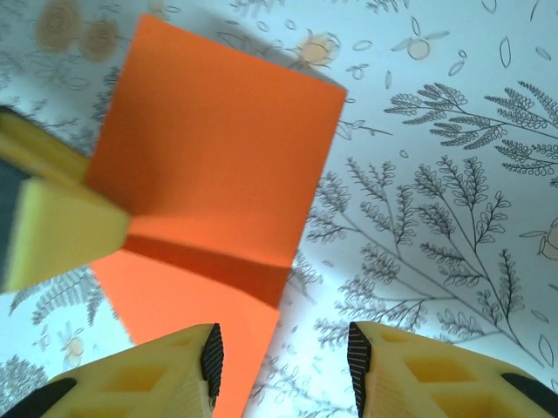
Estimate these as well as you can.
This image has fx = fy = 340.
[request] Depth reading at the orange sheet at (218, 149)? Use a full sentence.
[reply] Looking through the camera, the orange sheet at (218, 149) is about 158 mm away.
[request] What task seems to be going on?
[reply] A folded piece of paper or card seems to be getting folded or unfolded on a table.
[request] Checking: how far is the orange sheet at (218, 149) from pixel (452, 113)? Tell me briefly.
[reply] Straight-line distance, the orange sheet at (218, 149) to pixel (452, 113): 105 mm.
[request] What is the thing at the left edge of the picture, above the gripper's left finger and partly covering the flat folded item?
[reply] A blurry yellow and dark object
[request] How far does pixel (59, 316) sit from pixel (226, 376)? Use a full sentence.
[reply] The 3D distance between pixel (226, 376) and pixel (59, 316) comes to 120 mm.
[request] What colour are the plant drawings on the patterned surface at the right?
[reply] The plant drawings are dark grey or black.
